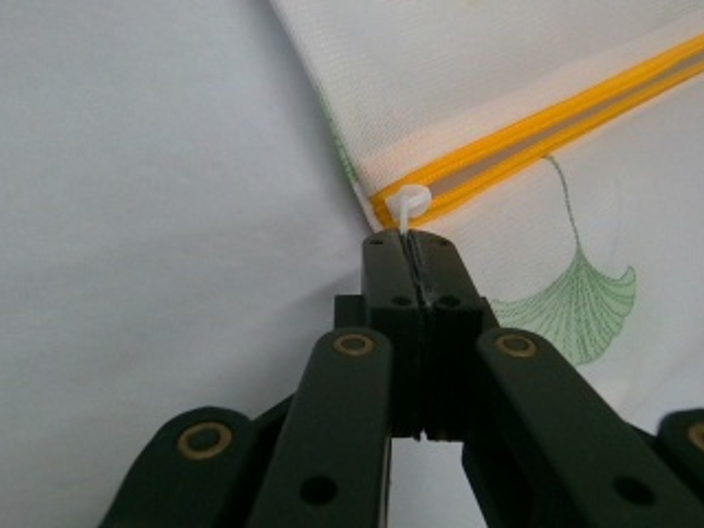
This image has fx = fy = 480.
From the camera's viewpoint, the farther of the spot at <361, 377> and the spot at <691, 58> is the spot at <691, 58>.
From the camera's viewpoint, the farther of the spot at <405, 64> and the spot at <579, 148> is the spot at <579, 148>.
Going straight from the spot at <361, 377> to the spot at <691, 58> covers 20.4 cm.
